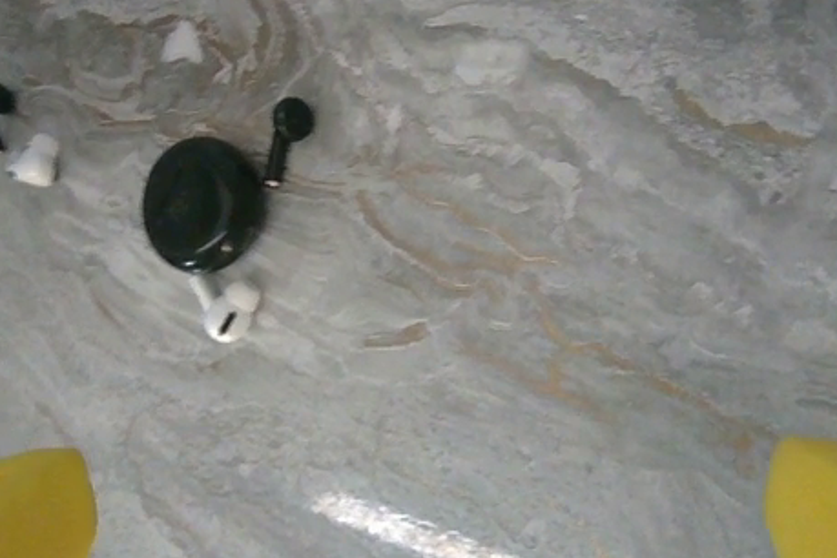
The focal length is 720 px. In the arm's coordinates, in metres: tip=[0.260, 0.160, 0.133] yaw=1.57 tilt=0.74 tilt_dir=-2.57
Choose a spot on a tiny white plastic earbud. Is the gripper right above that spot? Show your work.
Tiny white plastic earbud: at (37, 166)
Spot straight below the gripper: (621, 389)
Error right in the picture ≈ -0.237 m
Error up in the picture ≈ 0.085 m
Picture right, in the arm's axes = (cos(yaw), sin(yaw)) = (cos(1.57), sin(1.57)) = (0.001, 1.000)
Picture up, in the arm's axes = (-sin(yaw), cos(yaw)) = (-1.000, 0.001)
Move = error right * picture right + error up * picture up = -0.237 * (0.001, 1.000) + 0.085 * (-1.000, 0.001) = (-0.085, -0.237) m
Goal = tip + move = (0.260, 0.160) + (-0.085, -0.237) = (0.175, -0.077) m
Distance to move = sqrt((-0.085)^2 + (-0.237)^2) = 0.252 m
Lined up (within 0.02 m)? 0.252 >= 0.02, so no
